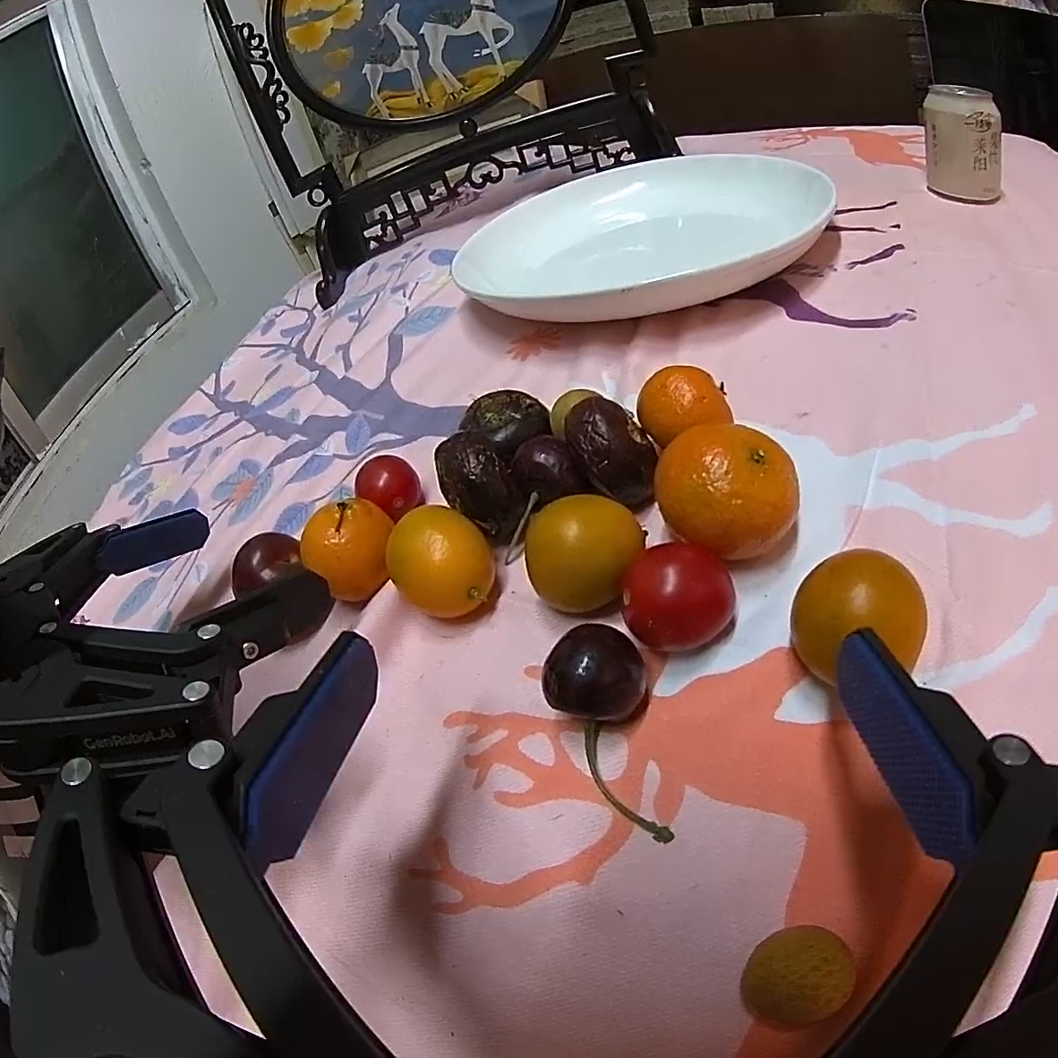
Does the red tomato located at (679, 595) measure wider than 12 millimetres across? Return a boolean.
True
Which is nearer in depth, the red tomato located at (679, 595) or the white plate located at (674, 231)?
The red tomato.
